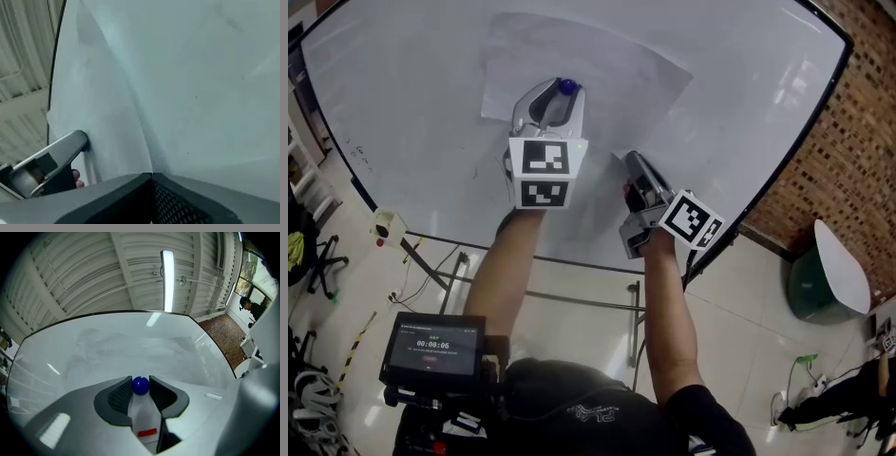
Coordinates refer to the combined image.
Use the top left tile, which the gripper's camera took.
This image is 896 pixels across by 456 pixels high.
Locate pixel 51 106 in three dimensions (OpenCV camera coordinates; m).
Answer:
(-0.256, -0.012, 0.447)

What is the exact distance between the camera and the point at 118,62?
15.0 cm

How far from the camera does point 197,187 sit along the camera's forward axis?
8.7cm

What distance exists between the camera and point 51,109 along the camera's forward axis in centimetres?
43.1

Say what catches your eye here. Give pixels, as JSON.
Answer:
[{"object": "paper", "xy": [92, 107]}]

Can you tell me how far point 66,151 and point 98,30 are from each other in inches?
5.86

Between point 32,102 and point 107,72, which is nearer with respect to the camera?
point 107,72

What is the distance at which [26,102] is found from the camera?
5.816 feet

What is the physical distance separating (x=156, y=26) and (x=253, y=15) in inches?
2.59

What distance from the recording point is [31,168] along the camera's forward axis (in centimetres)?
15.5

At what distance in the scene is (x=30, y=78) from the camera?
1.62 metres

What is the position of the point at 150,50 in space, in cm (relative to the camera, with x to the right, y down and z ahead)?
(0.8, -4.6, 11.7)

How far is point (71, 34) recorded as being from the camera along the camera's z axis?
257mm

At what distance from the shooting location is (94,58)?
0.19 metres

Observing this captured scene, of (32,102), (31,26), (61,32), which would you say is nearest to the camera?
(61,32)

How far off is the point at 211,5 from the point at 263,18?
3.0 centimetres

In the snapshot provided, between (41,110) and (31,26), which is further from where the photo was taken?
(41,110)

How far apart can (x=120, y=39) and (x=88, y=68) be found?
83 millimetres
